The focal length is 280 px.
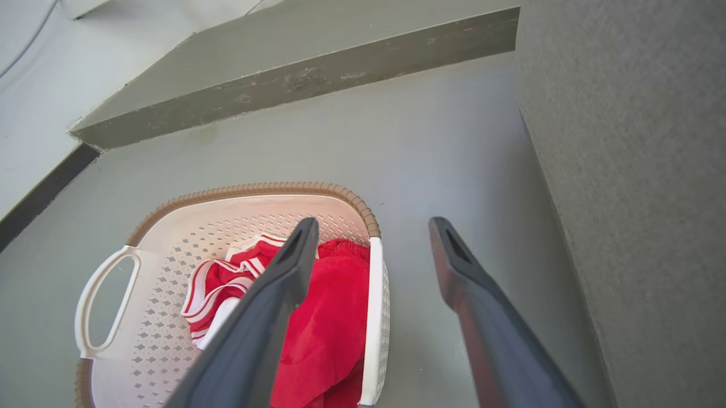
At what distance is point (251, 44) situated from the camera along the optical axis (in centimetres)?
55.4

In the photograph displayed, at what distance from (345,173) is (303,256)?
1.124 ft

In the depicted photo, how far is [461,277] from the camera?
0.079m

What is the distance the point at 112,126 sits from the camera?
0.599 metres

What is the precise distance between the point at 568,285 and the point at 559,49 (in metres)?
0.221

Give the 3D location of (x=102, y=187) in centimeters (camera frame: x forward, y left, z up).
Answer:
(60.1, 57.8, 3.7)

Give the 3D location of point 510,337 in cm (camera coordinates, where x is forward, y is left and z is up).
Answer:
(6.2, -3.3, -3.0)

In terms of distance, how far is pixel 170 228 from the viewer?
0.316 metres

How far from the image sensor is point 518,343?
0.198 feet

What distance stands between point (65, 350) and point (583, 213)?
70.9cm

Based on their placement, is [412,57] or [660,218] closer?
[660,218]

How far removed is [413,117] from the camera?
1.436ft

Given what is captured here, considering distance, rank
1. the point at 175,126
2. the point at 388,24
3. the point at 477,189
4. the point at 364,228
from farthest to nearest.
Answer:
the point at 175,126 > the point at 388,24 > the point at 477,189 > the point at 364,228

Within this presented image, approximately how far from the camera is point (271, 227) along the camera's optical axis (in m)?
0.339

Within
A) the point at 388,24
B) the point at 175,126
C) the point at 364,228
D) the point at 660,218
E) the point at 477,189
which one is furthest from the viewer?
the point at 175,126

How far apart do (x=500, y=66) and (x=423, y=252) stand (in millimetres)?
330

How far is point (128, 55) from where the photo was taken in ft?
1.995

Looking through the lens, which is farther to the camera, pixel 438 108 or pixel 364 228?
pixel 438 108

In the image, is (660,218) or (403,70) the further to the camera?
(403,70)

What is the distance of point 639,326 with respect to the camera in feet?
0.427

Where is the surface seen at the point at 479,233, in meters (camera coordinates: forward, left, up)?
(0.326, -0.137, -0.035)

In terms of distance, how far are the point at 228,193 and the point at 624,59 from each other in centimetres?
32.3

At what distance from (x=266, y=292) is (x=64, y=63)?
81.3cm
